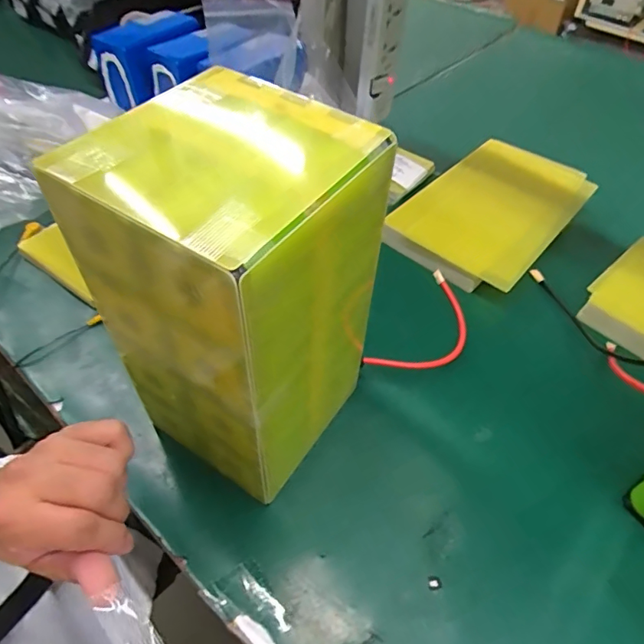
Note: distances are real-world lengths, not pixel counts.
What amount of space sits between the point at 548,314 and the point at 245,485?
1.318 feet

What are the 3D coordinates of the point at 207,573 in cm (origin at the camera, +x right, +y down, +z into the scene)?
(-9.0, 19.7, 38.9)

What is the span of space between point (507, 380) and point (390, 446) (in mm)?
149

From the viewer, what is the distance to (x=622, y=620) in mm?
374

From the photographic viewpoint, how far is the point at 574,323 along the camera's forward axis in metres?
0.573

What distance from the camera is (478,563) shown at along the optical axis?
402 mm

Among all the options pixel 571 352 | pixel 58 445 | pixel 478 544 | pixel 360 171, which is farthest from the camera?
pixel 571 352

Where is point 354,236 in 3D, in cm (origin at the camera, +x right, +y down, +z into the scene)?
(2.0, -5.2, 30.1)

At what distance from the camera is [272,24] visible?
646 millimetres

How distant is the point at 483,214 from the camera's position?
2.028ft

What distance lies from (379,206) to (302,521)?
0.875 feet

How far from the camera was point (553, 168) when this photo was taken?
71.5 centimetres

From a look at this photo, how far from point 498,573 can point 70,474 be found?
0.328 m

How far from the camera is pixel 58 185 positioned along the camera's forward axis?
0.834ft

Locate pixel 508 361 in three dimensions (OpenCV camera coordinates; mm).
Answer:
(197, 42, 522)

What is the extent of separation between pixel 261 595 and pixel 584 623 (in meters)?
0.246

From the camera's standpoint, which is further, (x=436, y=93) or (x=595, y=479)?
(x=436, y=93)

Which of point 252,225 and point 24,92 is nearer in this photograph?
point 252,225

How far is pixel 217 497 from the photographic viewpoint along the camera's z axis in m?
0.431

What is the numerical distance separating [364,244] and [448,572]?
27.1cm

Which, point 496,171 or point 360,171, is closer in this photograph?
point 360,171

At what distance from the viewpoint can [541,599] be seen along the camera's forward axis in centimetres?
38.4

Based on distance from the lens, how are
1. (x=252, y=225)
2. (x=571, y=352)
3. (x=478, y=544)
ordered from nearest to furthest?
(x=252, y=225) < (x=478, y=544) < (x=571, y=352)
